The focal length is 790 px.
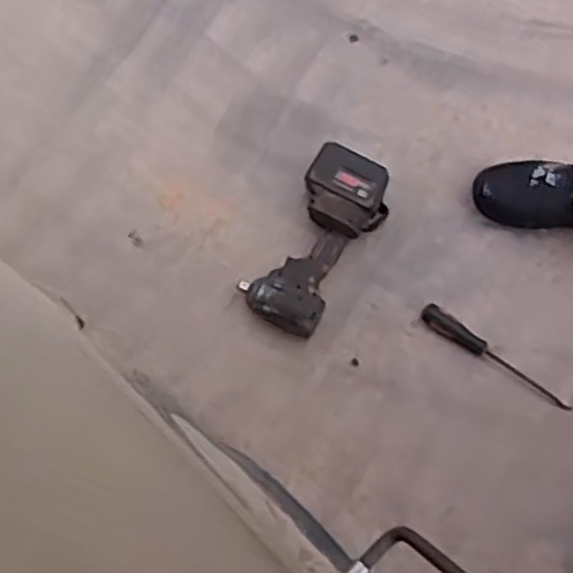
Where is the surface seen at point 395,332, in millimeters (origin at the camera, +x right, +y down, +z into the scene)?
(160, 67, 1147)

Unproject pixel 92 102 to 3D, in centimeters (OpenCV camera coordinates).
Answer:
(-30.1, -28.6, 121.9)

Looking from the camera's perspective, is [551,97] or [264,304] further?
[551,97]

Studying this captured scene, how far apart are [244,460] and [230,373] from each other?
12.4 cm

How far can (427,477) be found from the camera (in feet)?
3.701

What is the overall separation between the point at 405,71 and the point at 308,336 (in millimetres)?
451

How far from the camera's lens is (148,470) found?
44.6cm

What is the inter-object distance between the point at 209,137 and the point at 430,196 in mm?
352

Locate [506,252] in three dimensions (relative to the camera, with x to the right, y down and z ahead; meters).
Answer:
(0.330, -0.051, 1.166)

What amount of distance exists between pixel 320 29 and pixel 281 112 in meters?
0.157

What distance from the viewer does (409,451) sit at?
1.135 meters

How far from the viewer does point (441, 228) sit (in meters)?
1.170

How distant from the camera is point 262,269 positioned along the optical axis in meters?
1.156

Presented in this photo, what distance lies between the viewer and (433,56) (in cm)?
122.0

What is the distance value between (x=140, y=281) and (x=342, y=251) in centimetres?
29.9

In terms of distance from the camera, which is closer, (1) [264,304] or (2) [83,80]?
(1) [264,304]

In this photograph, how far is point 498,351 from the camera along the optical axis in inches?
44.90

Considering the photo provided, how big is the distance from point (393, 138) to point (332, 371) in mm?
368

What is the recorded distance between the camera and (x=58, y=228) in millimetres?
1177

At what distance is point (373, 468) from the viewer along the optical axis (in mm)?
1130
